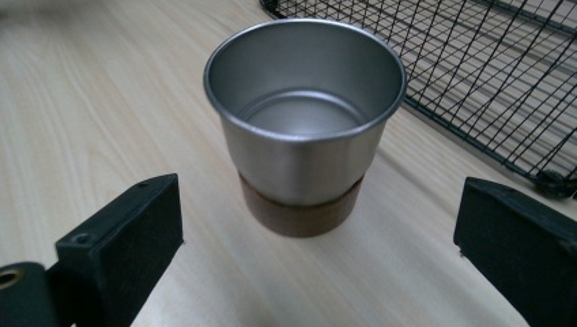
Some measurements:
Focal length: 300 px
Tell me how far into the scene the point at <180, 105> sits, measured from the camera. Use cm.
22.7 cm
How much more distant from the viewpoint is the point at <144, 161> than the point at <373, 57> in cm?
6.4 cm
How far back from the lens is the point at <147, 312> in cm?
13.9 cm
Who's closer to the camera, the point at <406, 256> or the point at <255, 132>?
the point at <255, 132>
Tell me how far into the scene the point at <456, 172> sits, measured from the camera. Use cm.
18.7 cm
